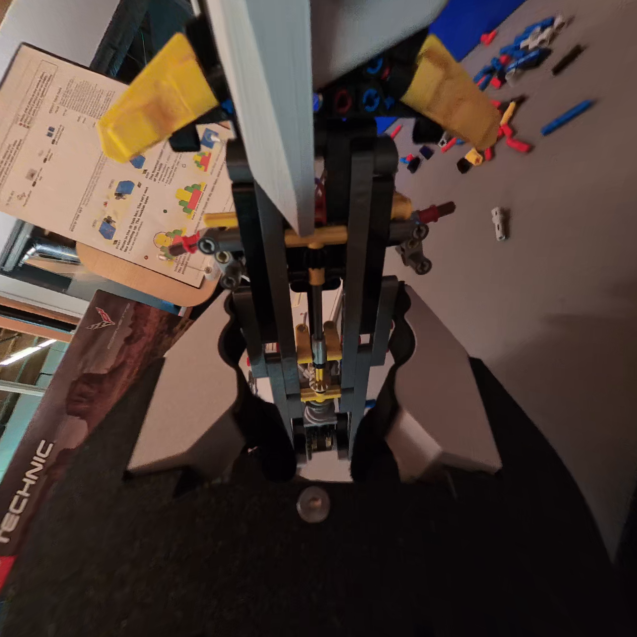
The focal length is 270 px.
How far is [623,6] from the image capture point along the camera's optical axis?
169 millimetres

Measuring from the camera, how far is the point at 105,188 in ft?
1.494

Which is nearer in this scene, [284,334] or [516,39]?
[284,334]

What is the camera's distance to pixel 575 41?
189mm

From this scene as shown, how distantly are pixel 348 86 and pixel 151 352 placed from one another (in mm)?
443

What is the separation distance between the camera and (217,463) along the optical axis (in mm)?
66

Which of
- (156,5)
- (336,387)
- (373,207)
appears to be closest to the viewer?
(373,207)

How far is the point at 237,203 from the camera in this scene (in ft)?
0.288

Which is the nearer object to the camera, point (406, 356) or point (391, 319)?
point (406, 356)

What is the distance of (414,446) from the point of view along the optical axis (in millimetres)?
66

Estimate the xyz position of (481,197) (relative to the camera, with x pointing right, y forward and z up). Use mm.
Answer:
(127, 208, 94)

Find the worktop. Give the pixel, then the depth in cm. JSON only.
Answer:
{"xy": [517, 293], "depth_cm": 16.2}

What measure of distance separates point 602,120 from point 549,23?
0.125 metres

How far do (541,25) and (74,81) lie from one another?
66.9cm

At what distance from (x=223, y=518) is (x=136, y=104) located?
0.324 feet

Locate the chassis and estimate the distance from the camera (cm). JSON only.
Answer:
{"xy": [310, 275], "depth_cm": 10.9}

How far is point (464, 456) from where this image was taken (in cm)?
6.2

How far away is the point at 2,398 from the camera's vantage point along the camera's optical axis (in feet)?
10.741

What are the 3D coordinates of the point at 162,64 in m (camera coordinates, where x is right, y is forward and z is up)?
(-0.039, 0.067, 0.063)
